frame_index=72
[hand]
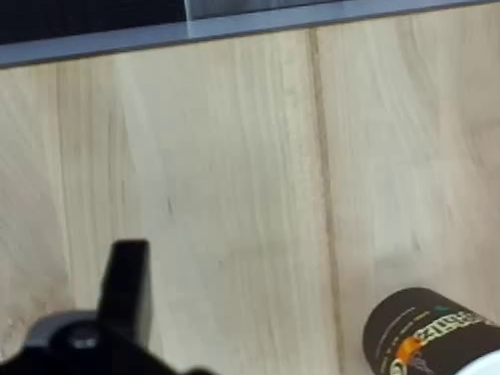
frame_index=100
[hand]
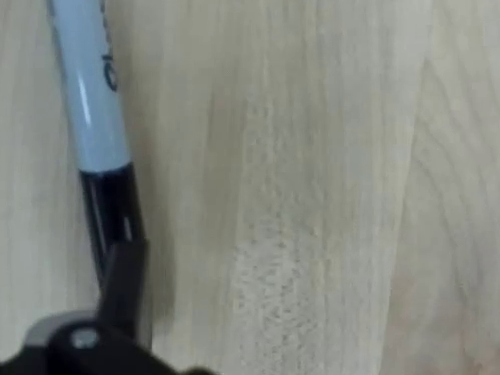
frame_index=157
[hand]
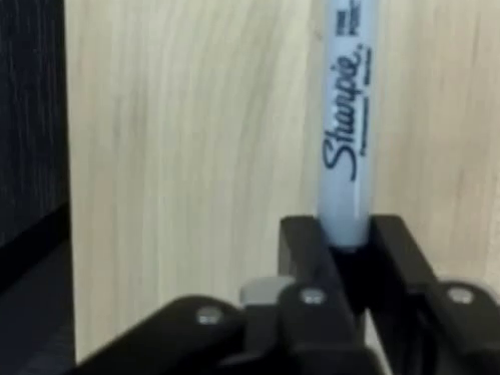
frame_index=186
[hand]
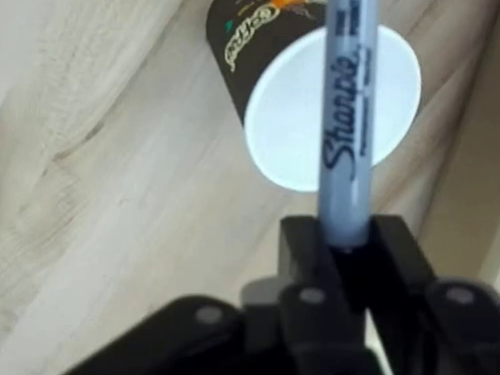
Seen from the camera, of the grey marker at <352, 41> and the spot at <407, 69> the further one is the spot at <407, 69>.
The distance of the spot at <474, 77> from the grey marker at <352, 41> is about 39 centimeters.
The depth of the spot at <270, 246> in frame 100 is 19 centimeters.
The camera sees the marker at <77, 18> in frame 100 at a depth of 16 centimeters.
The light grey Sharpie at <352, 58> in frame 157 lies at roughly 16 centimeters from the camera.
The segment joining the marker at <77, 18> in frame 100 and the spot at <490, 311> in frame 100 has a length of 13 centimeters.
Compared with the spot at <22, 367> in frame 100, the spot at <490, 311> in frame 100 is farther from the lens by 9 centimeters.
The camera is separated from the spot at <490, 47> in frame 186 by 49 centimeters.
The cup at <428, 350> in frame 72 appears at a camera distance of 36 centimeters.
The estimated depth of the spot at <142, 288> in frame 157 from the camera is 20 centimeters.
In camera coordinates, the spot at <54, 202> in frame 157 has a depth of 112 centimeters.
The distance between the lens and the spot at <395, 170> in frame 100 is 19 centimeters.
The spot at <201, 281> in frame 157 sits 20 centimeters from the camera.
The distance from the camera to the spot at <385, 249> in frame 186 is 15 centimeters.
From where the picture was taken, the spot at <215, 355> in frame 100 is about 20 centimeters away.
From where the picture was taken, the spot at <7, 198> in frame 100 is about 18 centimeters away.
